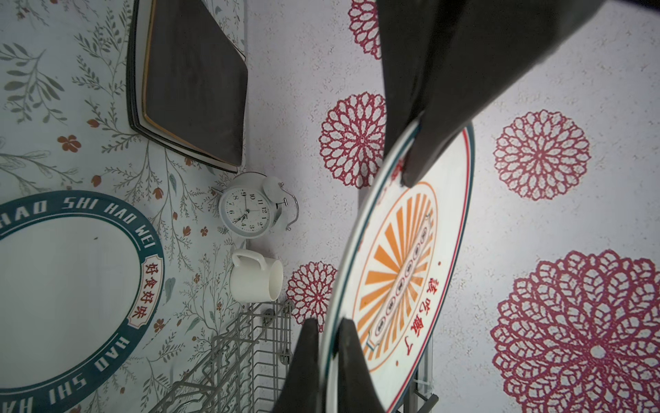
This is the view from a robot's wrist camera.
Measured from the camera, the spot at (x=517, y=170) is 19 inches away.
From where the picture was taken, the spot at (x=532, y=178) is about 19 inches away.
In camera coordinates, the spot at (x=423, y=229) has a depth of 6 inches.
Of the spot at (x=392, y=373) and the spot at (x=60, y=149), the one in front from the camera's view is the spot at (x=392, y=373).
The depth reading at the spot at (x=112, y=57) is 10 inches.
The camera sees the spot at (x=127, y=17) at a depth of 11 inches.
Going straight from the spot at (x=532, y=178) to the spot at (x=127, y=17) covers 28 inches.
